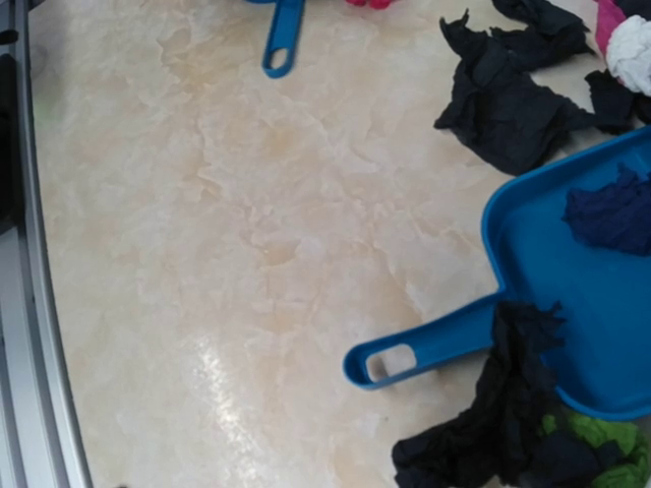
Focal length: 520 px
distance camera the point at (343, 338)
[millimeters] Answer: about 242 millimeters
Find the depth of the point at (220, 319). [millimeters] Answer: about 263 millimeters
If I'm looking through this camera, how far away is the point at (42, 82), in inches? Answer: about 16 inches
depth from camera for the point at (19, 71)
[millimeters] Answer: about 414 millimeters
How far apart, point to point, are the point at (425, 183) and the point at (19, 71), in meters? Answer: about 0.38 meters
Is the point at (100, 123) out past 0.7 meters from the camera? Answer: no
